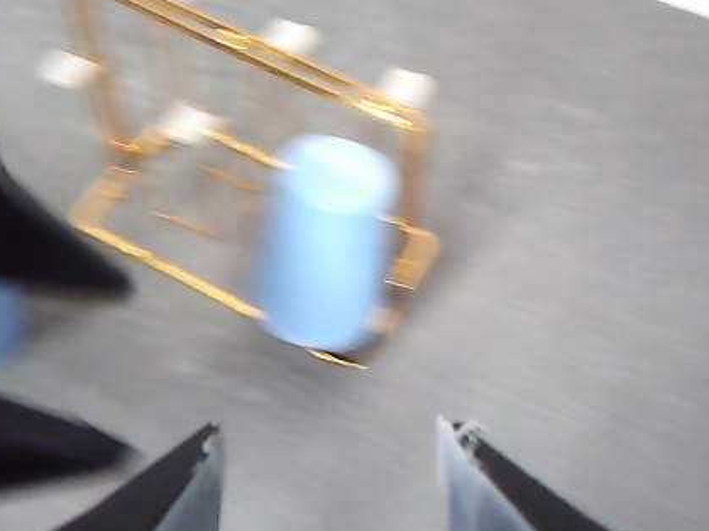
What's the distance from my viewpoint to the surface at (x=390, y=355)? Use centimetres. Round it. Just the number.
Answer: 50
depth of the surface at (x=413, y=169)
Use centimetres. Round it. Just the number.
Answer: 42
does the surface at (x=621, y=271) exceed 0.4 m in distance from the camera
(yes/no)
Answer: Yes
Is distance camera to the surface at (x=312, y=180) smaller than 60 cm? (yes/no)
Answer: Yes
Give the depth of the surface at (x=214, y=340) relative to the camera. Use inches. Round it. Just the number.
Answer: 20
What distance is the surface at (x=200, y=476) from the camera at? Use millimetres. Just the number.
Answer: 105
